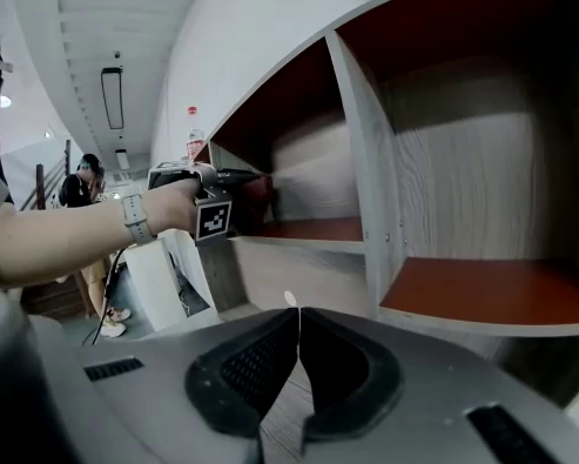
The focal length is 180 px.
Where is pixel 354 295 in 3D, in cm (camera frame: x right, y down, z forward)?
(12.9, 12.9, 33.5)

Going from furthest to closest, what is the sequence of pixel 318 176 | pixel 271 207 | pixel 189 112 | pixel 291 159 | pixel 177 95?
pixel 177 95
pixel 189 112
pixel 271 207
pixel 291 159
pixel 318 176

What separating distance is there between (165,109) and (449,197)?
1.989 m

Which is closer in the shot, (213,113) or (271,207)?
(271,207)

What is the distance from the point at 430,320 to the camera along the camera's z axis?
120mm

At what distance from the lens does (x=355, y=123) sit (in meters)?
0.128

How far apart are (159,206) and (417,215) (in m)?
0.345

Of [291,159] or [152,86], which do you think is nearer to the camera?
[291,159]

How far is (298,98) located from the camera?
235 mm

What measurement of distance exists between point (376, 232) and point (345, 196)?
0.160 metres

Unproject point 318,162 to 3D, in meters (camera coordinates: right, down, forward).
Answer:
(0.054, -0.129, 0.313)

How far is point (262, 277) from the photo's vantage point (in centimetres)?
57.9

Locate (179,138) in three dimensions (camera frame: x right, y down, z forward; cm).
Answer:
(-70.1, -58.1, 93.5)

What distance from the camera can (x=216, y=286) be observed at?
0.661m

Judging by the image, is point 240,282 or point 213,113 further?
point 240,282

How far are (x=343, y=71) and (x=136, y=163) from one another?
4.209m

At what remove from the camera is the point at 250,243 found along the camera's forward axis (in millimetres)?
578

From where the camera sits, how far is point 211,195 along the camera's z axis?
0.745 feet

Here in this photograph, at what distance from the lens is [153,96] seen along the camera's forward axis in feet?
4.850

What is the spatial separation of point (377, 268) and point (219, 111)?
655mm

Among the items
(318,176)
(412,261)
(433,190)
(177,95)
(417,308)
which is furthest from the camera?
(177,95)

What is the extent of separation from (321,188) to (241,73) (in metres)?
0.416

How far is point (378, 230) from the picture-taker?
15.0 cm
